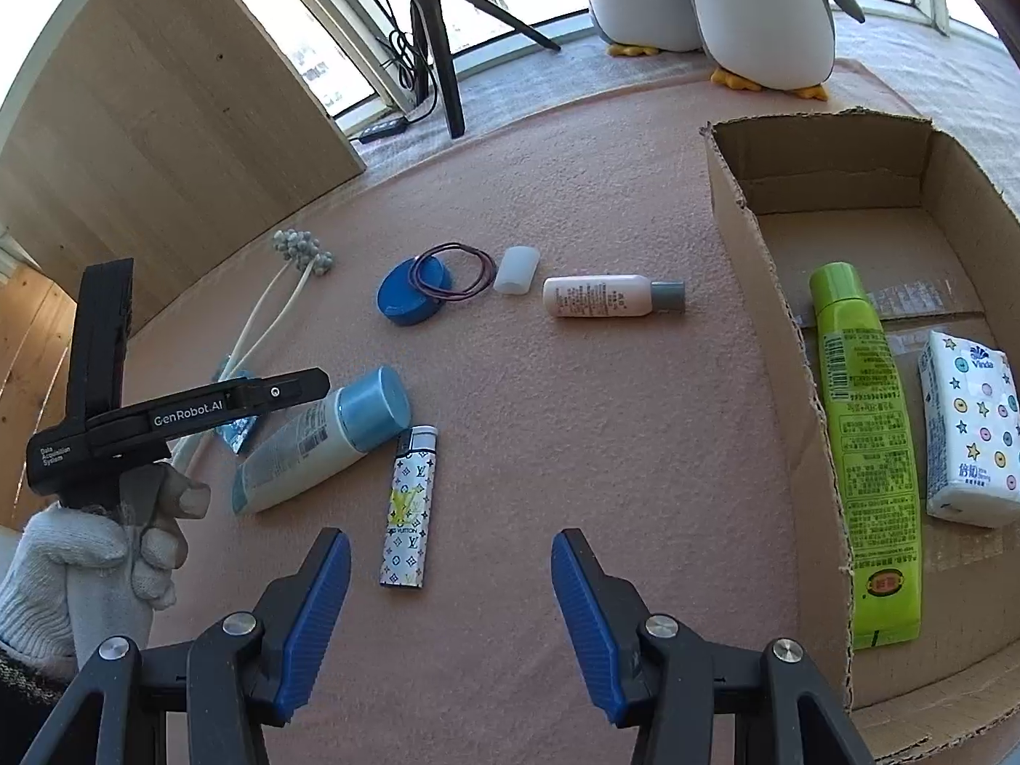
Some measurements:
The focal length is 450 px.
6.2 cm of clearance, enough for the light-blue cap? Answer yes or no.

yes

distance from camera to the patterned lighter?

It's about 21.5 cm away.

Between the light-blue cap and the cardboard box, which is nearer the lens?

Pretty sure it's the cardboard box.

